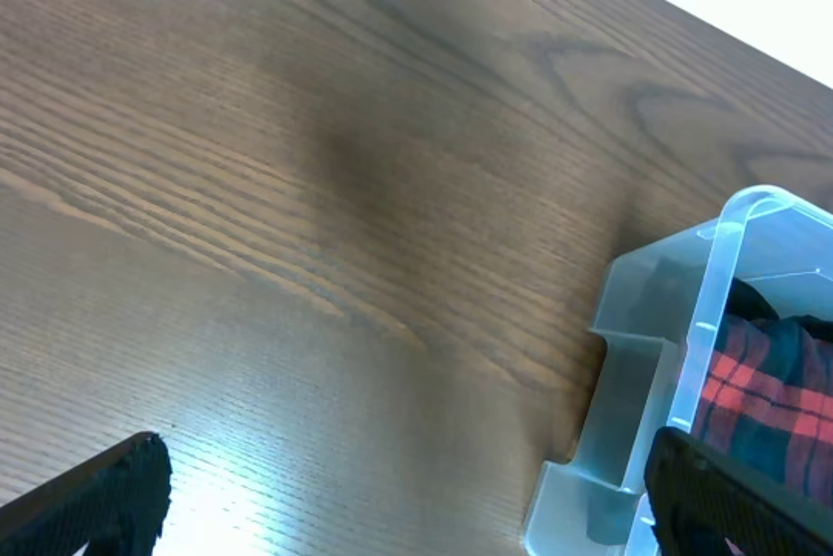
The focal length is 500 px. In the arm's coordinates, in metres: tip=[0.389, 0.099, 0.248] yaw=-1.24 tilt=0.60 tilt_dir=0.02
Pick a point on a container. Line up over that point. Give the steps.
Container: at (775, 241)
Spot straight below the gripper: (316, 369)
Offset right in the picture ≈ 0.266 m
Offset up in the picture ≈ 0.082 m
Picture right, in the arm's axes = (cos(yaw), sin(yaw)) = (cos(-1.24), sin(-1.24)) = (0.325, -0.946)
Picture up, in the arm's axes = (-sin(yaw), cos(yaw)) = (0.946, 0.325)
Move = offset right * picture right + offset up * picture up = 0.266 * (0.325, -0.946) + 0.082 * (0.946, 0.325) = (0.164, -0.225) m
Target = tip + move = (0.389, 0.099) + (0.164, -0.225) = (0.553, -0.126) m
Distance to move = sqrt(0.164^2 + (-0.225)^2) = 0.278 m
Lined up already (within 0.02 m)? 0.278 >= 0.02, so no
